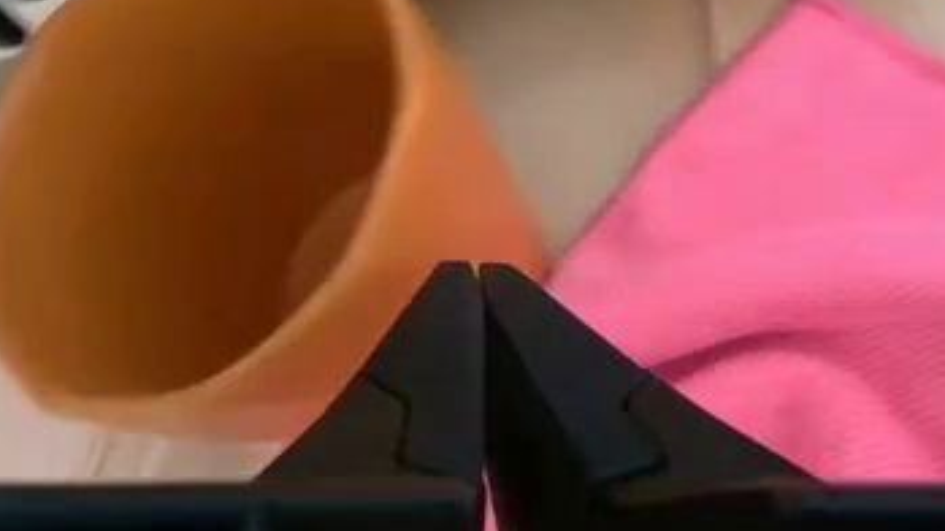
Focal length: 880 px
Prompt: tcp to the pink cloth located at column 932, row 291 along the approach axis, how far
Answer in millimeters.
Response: Around 36 mm forward.

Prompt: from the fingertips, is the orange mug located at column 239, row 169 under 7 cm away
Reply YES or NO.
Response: NO

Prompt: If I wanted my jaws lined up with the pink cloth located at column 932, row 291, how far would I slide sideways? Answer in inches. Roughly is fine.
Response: That's 3 in right.

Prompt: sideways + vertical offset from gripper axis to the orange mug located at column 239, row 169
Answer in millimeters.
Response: You'd move 49 mm left and 20 mm down.

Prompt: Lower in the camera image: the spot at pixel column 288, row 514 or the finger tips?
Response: In the camera image, the spot at pixel column 288, row 514 appears lower than the finger tips.

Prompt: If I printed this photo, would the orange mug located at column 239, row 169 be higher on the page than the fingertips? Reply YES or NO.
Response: YES.

